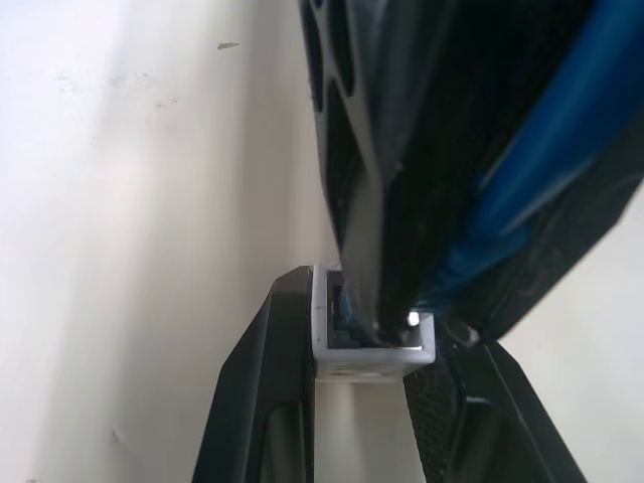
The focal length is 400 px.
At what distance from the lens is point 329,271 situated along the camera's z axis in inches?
3.00

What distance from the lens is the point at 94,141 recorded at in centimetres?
11.5

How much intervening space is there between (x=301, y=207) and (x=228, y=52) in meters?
0.061

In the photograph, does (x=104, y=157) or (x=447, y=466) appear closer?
(x=447, y=466)

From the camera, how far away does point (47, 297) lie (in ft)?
0.323

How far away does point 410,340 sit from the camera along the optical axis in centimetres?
7.1

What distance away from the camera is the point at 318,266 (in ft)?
0.250

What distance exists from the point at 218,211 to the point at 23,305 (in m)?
0.053

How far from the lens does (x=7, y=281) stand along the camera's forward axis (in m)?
0.099

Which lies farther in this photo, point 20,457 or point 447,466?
point 20,457

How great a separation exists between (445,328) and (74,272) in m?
0.091

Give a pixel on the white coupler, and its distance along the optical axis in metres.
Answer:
(371, 347), 0.071 metres

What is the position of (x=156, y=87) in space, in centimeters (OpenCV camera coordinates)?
(-5.2, -4.9, 12.4)

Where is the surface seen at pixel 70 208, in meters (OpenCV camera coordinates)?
(-0.069, -0.010, 0.107)

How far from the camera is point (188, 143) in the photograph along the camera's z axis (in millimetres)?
117

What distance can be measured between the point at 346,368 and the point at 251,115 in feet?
0.272

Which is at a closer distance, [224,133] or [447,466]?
[447,466]

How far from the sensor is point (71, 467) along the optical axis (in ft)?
0.283
